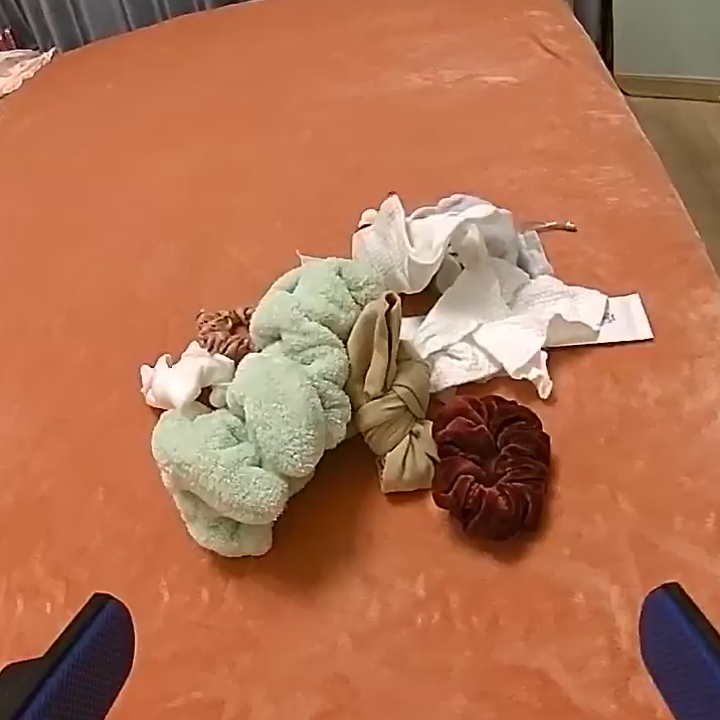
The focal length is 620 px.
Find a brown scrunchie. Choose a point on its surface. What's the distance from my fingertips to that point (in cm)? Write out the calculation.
Where the fingertips would meet: pixel (378, 572), depth ≈ 13.1 cm
Brown scrunchie: pixel (493, 444), depth ≈ 33.1 cm
Forward = object depth − fingertip depth = 33.1 − 13.1 = 20.0 cm
Right of the fingertips ≈ 6.2 cm
Down from the fingertips ≈ -1.6 cm
Straight-line distance = √(forward² + right² + down²) = √(20.0² + 6.2² + (-1.6)²) = 21.0 cm
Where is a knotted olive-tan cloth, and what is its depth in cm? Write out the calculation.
Position in the image: (387, 386)
Edges: (380, 298), (397, 491)
Size in the image = √((397 − 380)² + (491 − 298)²) = 194 px
Real size ≈ 10.4 cm
Depth = focal length × real size ÷ size in the image = 620 × 10.4 ÷ 194 = 33.2 cm
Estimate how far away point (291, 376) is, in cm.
31.0
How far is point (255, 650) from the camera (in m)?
0.297
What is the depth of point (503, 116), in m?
0.649
